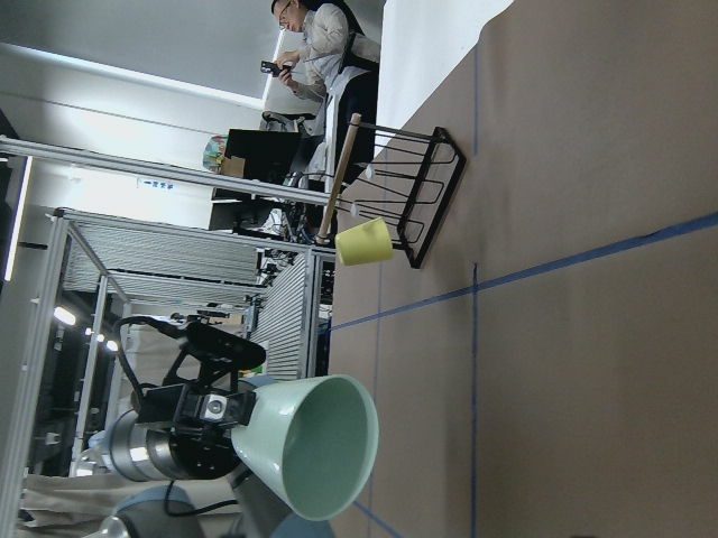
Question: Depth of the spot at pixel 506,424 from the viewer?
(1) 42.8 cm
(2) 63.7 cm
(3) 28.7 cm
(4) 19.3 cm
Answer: (2) 63.7 cm

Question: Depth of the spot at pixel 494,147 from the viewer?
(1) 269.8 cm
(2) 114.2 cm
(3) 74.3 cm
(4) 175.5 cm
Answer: (3) 74.3 cm

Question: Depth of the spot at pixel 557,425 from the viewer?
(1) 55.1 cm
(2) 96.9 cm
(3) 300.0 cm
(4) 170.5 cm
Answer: (1) 55.1 cm

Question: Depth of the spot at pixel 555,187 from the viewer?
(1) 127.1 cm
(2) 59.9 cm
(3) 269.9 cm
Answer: (2) 59.9 cm

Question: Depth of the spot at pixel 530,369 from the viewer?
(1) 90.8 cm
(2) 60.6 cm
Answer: (2) 60.6 cm

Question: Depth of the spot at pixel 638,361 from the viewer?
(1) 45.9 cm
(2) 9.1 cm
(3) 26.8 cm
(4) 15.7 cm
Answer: (1) 45.9 cm

